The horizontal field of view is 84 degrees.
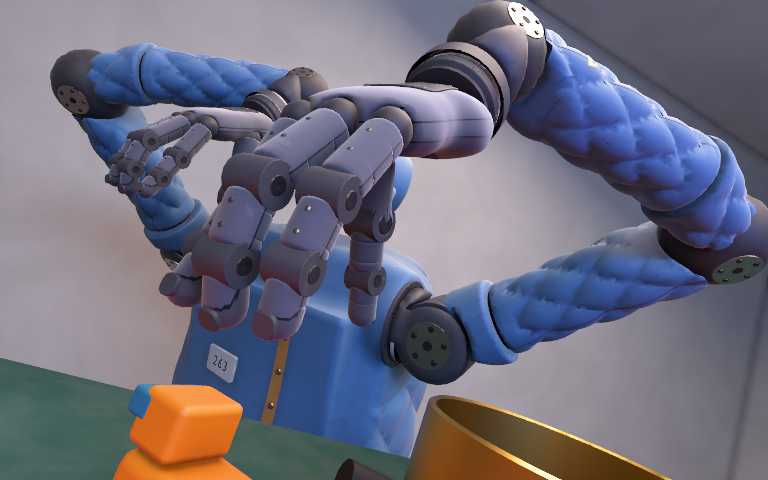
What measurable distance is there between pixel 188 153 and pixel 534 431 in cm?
36.1

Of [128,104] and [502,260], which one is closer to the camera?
[128,104]

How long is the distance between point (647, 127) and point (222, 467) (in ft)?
1.167

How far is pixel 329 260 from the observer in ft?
2.011

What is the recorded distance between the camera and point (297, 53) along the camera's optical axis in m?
1.679

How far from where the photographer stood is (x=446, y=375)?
1.734 ft

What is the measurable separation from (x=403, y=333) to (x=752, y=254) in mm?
363

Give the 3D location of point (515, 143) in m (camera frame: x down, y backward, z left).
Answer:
(-0.452, -2.002, -0.616)

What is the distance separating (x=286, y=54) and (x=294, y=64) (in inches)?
1.84

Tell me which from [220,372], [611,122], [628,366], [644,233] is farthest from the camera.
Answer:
[628,366]

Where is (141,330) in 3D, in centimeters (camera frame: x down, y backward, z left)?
(30.8, -145.4, 82.5)

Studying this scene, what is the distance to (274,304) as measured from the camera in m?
0.130

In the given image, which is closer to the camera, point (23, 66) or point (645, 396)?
point (23, 66)

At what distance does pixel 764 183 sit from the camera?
2.595 m

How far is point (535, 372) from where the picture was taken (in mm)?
1977

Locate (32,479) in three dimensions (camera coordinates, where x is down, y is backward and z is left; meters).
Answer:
(0.138, -0.247, 0.203)

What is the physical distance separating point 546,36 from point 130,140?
0.368 meters

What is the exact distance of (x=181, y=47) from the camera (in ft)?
5.052

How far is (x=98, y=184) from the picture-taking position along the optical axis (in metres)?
1.433

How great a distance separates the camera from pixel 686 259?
15.94 inches

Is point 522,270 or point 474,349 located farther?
point 522,270

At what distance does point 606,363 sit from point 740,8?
5.388 ft

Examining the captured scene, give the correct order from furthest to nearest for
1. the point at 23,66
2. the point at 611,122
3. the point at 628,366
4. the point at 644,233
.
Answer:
1. the point at 628,366
2. the point at 23,66
3. the point at 644,233
4. the point at 611,122
